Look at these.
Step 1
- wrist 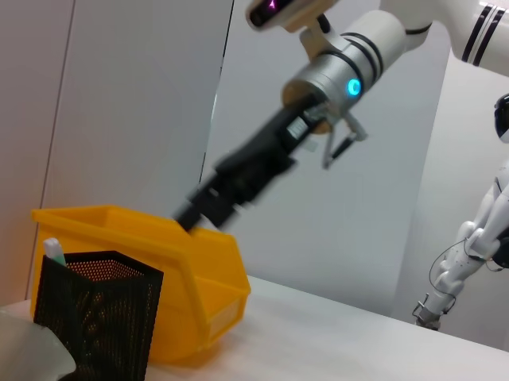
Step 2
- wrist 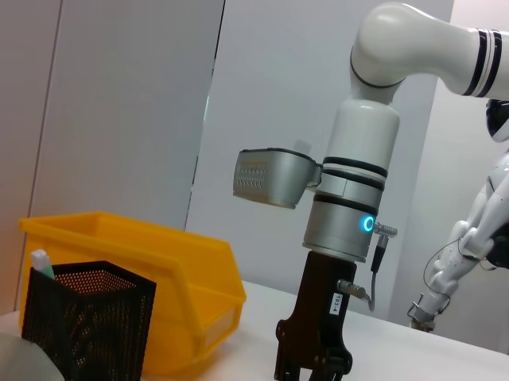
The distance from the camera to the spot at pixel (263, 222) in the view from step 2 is 90.8 cm.
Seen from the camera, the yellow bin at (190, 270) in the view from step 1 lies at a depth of 47.0 cm.
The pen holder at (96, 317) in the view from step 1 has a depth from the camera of 37.3 cm.
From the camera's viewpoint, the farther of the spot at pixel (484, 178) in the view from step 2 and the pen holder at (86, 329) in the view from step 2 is the spot at pixel (484, 178) in the view from step 2.
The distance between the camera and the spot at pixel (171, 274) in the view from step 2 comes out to 45.6 cm.
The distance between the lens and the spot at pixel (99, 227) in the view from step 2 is 62.1 cm.
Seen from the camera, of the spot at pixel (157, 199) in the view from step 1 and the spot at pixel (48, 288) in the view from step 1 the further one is the spot at pixel (157, 199) in the view from step 1.
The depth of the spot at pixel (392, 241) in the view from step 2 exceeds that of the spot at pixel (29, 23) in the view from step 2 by 34.4 cm.
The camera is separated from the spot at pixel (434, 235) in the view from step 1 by 251.2 cm.
